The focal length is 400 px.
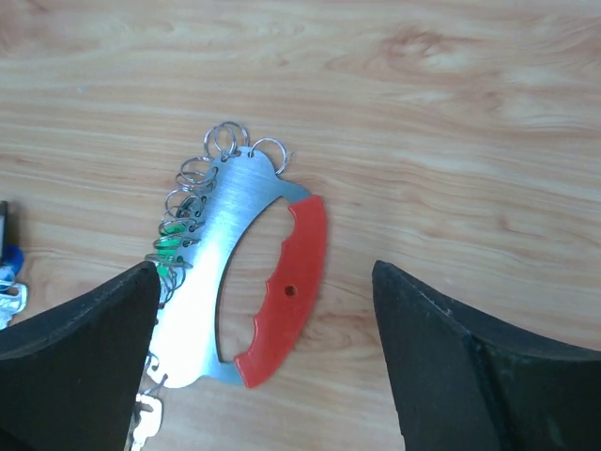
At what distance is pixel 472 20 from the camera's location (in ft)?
0.874

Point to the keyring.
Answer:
[196, 282]

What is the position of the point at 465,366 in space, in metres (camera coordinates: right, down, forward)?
(0.032, 0.028, 0.081)

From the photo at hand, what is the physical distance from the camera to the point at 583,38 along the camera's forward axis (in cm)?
25.8

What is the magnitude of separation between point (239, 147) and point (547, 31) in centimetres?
20.5

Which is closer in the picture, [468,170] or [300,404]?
[300,404]

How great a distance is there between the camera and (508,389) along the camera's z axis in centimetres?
6.7

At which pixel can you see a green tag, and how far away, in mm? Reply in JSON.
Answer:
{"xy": [171, 244], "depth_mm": 248}

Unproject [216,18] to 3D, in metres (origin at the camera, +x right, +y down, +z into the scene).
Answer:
(-0.060, -0.148, 0.281)

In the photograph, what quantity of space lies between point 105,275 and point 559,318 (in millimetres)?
266

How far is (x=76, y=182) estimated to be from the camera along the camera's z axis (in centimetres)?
26.4

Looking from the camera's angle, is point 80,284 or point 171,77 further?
point 171,77

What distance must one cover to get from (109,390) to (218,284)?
14.2 cm

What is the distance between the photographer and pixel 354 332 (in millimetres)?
233

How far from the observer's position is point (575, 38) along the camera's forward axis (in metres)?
0.259

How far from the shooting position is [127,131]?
10.57 inches

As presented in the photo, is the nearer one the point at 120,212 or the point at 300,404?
the point at 300,404

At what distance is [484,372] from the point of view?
75mm

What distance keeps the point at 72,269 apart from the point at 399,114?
23.2 cm
